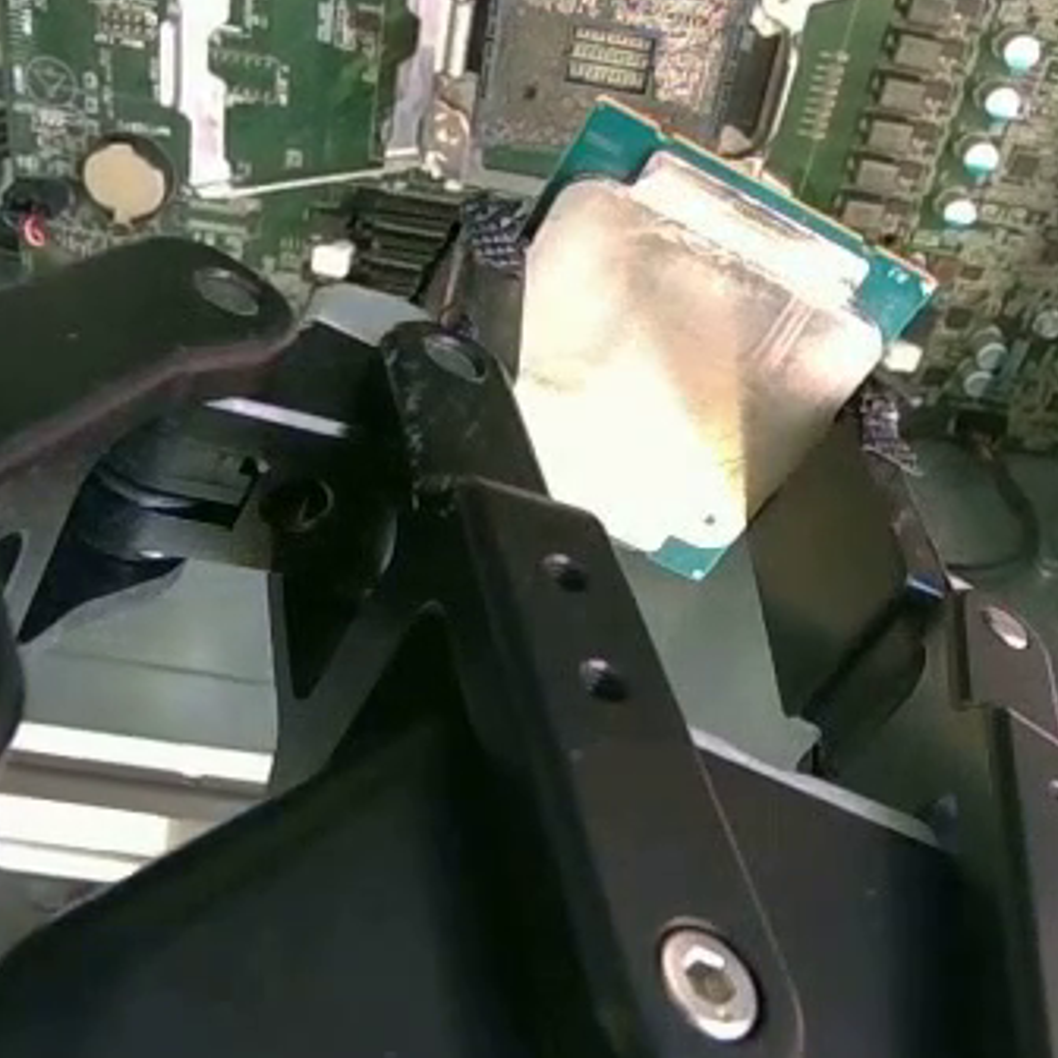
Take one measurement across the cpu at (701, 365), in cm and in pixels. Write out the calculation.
Actual size ~ 4.1 cm
Endpoints: (522, 259), (820, 436)
Size in the image = sqrt((820 - 522)**2 + (436 - 259)**2) = 347 px
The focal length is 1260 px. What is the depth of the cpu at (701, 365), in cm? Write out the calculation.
Depth = focal length * actual size / size in the image = 1260 * 4.1 / 347 = 14.9 cm
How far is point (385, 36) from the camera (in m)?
0.292
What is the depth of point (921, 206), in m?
0.314
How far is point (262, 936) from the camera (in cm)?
6.2
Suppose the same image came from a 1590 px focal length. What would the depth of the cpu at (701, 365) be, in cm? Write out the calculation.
Depth = focal length * actual size / size in the image = 1590 * 4.1 / 347 = 18.8 cm
